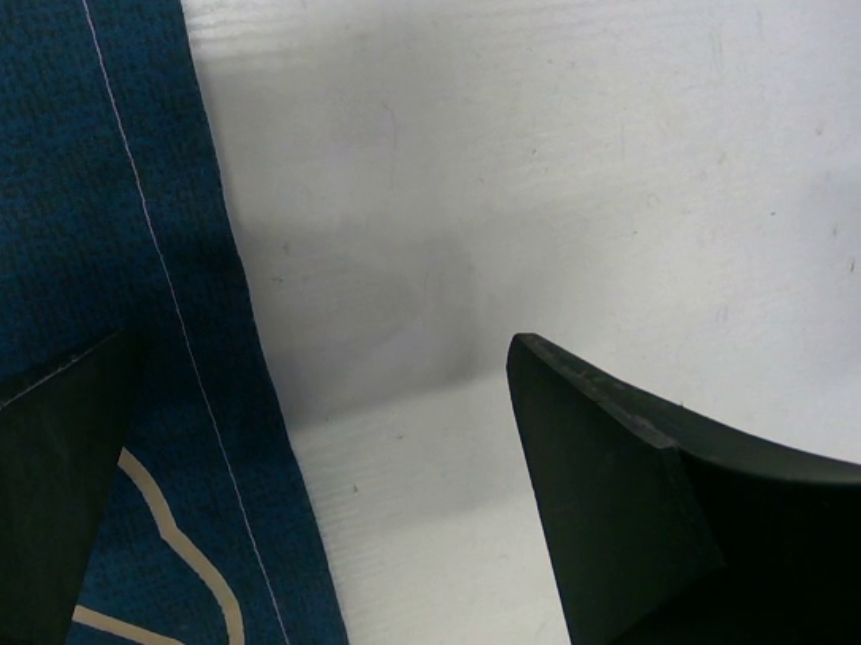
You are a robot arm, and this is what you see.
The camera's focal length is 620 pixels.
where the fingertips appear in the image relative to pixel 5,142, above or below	Below
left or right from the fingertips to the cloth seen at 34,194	Left
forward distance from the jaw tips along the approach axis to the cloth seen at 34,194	1.5 cm
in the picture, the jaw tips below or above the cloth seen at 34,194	Below
